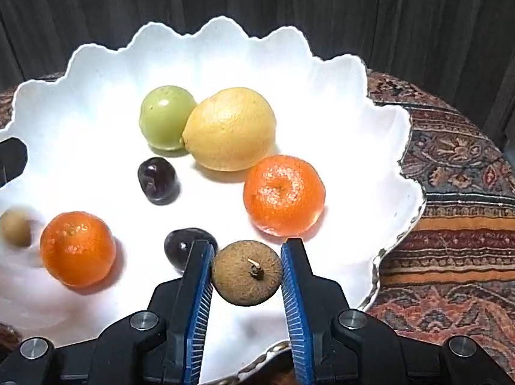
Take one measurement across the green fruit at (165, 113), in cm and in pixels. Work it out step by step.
Physical span ~ 4.7 cm
Opposite edges: (155, 147), (174, 86)
Apparent span = sqrt((174 - 155)**2 + (147 - 86)**2) = 64 px
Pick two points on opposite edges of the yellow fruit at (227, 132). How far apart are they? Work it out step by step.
Physical span ~ 6.0 cm
Opposite edges: (191, 153), (271, 109)
Apparent span = sqrt((271 - 191)**2 + (153 - 109)**2) = 91 px
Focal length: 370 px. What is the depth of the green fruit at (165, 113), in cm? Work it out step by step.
Distance = focal length * physical span / apparent span = 370 * 4.7 / 64 = 27.2 cm
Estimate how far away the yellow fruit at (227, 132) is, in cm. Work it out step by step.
Distance = focal length * physical span / apparent span = 370 * 6.0 / 91 = 24.4 cm
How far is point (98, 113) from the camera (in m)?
0.291
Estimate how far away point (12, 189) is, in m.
0.222
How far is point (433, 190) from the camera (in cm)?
24.7
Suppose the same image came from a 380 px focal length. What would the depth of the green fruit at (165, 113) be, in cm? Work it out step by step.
Distance = focal length * physical span / apparent span = 380 * 4.7 / 64 = 27.9 cm
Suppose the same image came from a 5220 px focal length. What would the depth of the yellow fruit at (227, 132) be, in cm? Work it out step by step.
Distance = focal length * physical span / apparent span = 5220 * 6.0 / 91 = 344.2 cm
